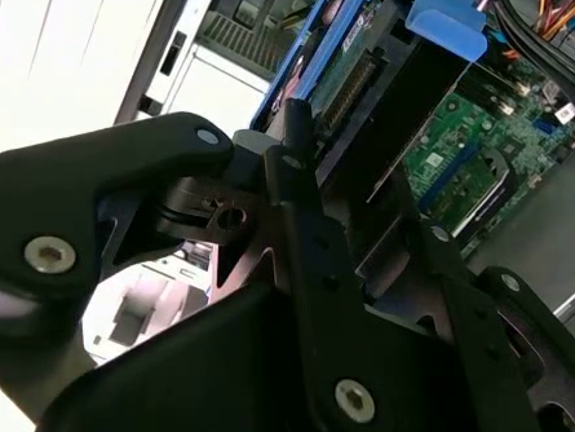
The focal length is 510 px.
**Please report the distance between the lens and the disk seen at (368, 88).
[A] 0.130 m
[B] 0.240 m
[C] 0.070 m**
[A]

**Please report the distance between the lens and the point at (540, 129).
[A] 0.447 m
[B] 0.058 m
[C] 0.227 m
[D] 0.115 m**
[A]

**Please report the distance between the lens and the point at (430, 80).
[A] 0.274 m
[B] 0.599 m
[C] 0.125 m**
[C]

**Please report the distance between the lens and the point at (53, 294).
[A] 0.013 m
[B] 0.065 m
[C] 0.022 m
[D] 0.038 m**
[B]

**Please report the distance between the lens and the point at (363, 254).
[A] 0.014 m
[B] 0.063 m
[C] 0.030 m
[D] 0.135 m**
[D]

